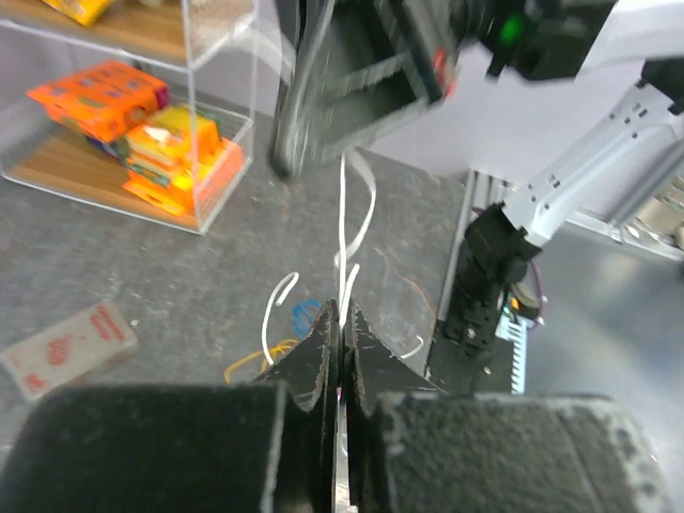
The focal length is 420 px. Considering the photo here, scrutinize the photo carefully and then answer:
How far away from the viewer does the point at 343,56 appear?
0.182m

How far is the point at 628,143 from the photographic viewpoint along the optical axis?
43.1cm

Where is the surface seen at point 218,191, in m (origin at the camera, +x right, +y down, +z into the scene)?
(-0.196, -0.099, 0.629)

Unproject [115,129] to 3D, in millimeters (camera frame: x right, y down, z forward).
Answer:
(-321, -176, 573)

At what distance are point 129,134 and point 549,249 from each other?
2.254 feet

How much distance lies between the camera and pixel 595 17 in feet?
0.876

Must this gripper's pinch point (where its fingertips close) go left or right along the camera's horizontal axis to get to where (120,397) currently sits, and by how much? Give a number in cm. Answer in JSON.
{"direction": "left", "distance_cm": 1.6}

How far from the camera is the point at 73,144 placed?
65.3 cm

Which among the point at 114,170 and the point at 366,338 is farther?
the point at 114,170

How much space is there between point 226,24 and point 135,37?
0.111 m

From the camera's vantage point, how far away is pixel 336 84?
0.580ft

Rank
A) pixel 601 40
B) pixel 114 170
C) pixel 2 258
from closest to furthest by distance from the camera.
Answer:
pixel 601 40 → pixel 2 258 → pixel 114 170

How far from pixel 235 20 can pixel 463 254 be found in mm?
445

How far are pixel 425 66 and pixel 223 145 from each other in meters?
0.529

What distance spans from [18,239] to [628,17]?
69.2 centimetres

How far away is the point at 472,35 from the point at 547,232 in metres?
0.309

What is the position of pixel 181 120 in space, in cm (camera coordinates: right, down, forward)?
(-24.1, -19.8, 59.9)

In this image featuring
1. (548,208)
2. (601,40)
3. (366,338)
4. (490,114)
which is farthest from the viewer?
(490,114)

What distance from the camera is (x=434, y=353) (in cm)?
54.9

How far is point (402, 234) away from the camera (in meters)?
0.684

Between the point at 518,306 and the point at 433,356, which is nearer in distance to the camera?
the point at 433,356

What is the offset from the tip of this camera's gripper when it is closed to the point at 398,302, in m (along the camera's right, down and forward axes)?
(0.072, 0.045, 0.443)

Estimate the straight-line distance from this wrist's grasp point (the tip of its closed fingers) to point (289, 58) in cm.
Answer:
11.8

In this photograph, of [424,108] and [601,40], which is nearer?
[424,108]

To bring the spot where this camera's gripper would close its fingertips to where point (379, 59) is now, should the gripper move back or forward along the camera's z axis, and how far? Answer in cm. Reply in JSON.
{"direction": "forward", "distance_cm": 4.4}

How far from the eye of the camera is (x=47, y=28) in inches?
16.77

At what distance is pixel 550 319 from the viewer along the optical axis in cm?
62.7
